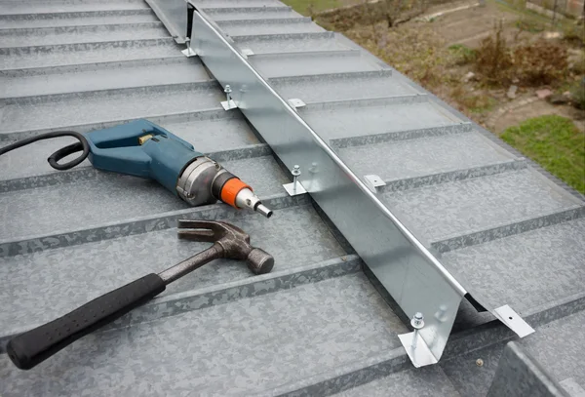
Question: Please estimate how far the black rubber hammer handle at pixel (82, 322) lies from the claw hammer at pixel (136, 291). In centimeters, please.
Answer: 7.3 cm

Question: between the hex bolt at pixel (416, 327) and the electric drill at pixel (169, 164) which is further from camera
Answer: The electric drill

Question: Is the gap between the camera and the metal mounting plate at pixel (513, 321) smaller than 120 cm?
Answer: Yes

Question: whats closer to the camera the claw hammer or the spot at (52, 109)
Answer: The claw hammer

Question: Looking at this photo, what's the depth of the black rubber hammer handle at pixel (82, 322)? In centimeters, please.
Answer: 74.5 cm

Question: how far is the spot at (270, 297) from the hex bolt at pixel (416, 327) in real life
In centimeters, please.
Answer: 19.1 cm

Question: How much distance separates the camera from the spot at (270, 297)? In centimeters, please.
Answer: 85.9 cm

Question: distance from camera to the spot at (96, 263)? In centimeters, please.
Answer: 88.5 cm

